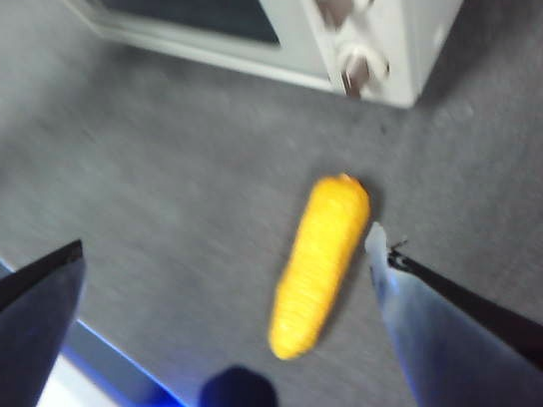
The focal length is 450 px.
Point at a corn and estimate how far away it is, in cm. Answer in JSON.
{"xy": [337, 209], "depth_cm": 32.9}
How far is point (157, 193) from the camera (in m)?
0.422
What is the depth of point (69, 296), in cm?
11.5
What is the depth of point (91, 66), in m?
0.530
